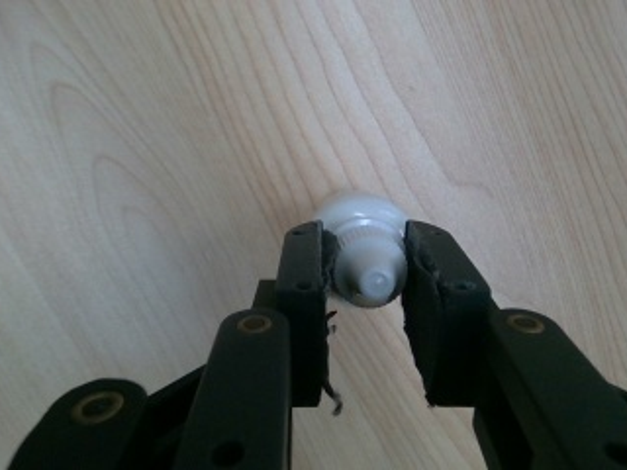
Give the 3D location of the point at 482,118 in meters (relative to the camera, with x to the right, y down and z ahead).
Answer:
(0.063, -0.043, 0.155)

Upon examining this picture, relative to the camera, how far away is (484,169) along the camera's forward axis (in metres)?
0.16

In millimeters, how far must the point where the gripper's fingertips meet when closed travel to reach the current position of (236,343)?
53

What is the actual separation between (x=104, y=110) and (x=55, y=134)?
0.02m

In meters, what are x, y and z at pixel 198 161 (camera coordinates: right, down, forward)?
(-0.042, -0.027, 0.158)

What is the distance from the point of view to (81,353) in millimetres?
169

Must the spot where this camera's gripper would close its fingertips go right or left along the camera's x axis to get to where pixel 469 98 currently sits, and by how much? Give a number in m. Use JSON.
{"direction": "right", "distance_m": 0.044}

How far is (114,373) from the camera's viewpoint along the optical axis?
170 mm

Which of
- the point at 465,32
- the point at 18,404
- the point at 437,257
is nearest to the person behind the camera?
the point at 437,257

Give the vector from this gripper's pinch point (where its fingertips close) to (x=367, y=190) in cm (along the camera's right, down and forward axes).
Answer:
(0.7, -2.3, 4.8)

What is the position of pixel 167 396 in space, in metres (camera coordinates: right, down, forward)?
(-0.022, 0.024, 0.064)

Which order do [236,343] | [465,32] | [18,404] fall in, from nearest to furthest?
1. [236,343]
2. [465,32]
3. [18,404]

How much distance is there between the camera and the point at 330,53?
0.500 ft

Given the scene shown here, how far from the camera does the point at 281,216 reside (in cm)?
16.1

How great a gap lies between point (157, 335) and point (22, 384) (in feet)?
0.19

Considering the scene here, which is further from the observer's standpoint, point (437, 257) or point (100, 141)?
point (100, 141)

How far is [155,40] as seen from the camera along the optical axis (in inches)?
5.99

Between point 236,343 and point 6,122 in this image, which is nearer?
point 236,343

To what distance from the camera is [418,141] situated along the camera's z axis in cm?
15.7

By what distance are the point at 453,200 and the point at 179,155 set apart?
0.10 meters

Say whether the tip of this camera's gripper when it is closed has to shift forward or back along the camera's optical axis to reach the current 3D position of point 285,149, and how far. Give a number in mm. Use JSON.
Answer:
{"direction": "forward", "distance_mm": 45}

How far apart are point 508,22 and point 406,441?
167 mm

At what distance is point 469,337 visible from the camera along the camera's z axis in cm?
7.6

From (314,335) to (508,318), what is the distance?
34 millimetres

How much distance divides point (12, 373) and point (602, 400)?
19.7 cm

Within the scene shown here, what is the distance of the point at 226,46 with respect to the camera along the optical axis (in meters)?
0.15
